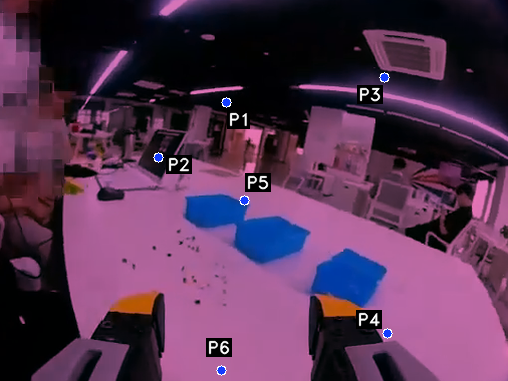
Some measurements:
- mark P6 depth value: 177mm.
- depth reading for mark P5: 890mm.
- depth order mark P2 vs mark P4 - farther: Mark P2.
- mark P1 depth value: 4730mm.
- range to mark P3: 2513mm.
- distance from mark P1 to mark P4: 5127mm.
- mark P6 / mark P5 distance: 731mm.
